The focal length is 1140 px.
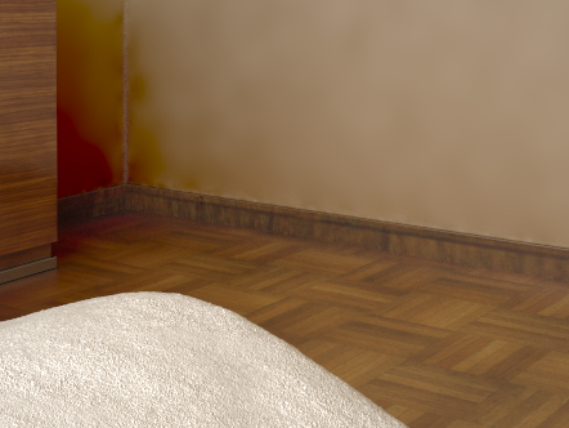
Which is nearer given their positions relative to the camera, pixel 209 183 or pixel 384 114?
pixel 384 114

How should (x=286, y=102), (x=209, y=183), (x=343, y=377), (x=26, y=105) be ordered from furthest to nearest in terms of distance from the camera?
(x=209, y=183) → (x=286, y=102) → (x=26, y=105) → (x=343, y=377)

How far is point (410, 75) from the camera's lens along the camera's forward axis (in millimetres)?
3674

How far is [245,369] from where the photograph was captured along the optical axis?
1.34 m

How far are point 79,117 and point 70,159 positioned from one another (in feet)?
0.51

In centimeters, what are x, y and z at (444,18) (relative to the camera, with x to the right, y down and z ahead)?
(51, -61, 356)

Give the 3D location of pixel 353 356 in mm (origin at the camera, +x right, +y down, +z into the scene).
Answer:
(165, 333, 2835)

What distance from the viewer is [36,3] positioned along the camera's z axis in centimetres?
336

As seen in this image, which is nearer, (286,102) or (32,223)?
(32,223)

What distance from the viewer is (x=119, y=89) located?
171 inches

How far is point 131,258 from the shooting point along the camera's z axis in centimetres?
373

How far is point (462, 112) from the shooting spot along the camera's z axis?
3.59 meters

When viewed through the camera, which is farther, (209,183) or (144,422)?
(209,183)

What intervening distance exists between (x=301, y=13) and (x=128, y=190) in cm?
107

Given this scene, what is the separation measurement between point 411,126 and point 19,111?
1.24m

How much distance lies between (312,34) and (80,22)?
896mm

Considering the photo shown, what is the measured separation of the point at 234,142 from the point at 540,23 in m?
1.24

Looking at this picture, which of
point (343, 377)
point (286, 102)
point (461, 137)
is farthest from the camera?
point (286, 102)

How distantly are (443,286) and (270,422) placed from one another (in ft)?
7.28

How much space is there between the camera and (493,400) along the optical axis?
257 cm

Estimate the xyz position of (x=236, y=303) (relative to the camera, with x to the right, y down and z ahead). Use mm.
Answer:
(-134, 242, 3254)

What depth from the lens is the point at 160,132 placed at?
170 inches

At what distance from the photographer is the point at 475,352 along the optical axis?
2869 mm
